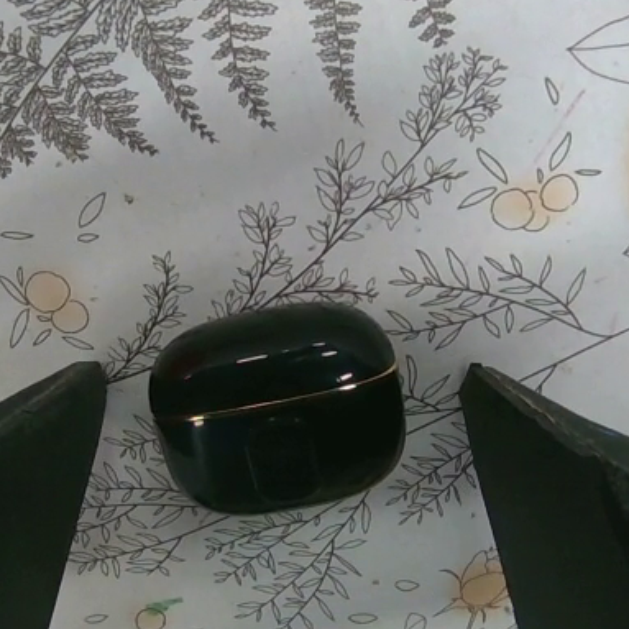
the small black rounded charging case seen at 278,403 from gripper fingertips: 0.02 m
